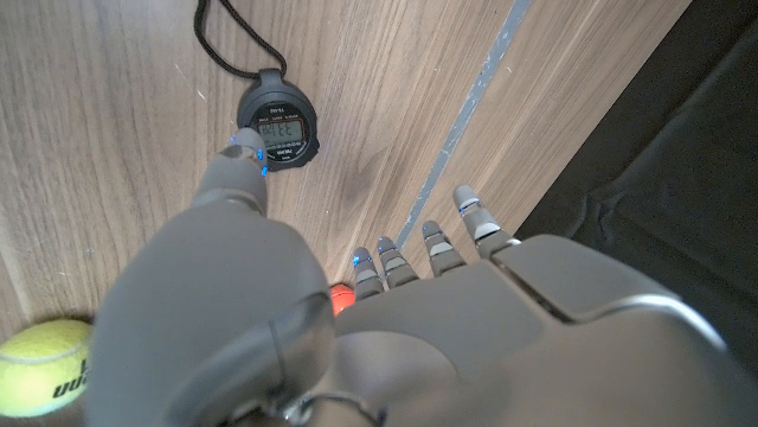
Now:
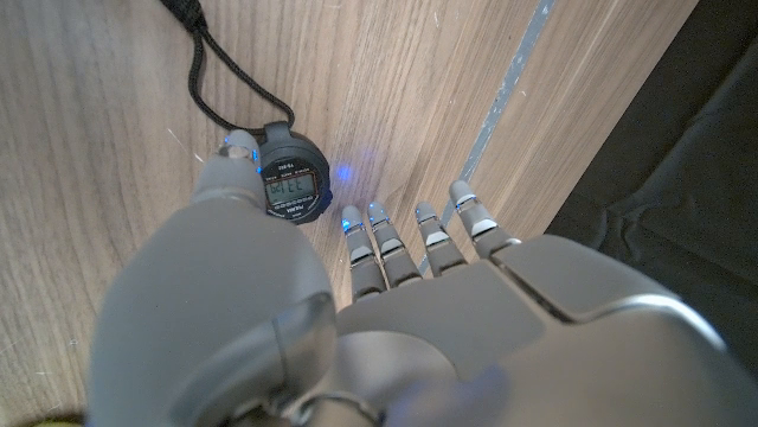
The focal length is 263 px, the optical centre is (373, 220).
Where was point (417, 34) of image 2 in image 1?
[404, 0]
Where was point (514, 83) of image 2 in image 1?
[499, 58]
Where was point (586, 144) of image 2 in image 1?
[574, 129]
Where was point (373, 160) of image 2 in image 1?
[360, 118]
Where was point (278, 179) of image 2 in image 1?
[270, 121]
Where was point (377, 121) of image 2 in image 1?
[364, 80]
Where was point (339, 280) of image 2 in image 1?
[325, 231]
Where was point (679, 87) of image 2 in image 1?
[667, 79]
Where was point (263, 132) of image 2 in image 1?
[258, 76]
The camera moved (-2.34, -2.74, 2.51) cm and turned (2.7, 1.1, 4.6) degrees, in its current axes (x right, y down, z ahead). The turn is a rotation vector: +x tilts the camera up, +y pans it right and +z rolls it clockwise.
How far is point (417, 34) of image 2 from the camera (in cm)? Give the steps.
Same point in image 1: (404, 0)
Lens distortion: small, but non-square pixels can throw off triangulation
Estimated depth ≈ 18.7 cm
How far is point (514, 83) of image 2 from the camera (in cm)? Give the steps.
Same point in image 1: (499, 58)
Lens distortion: small, but non-square pixels can throw off triangulation
Estimated depth ≈ 25.2 cm
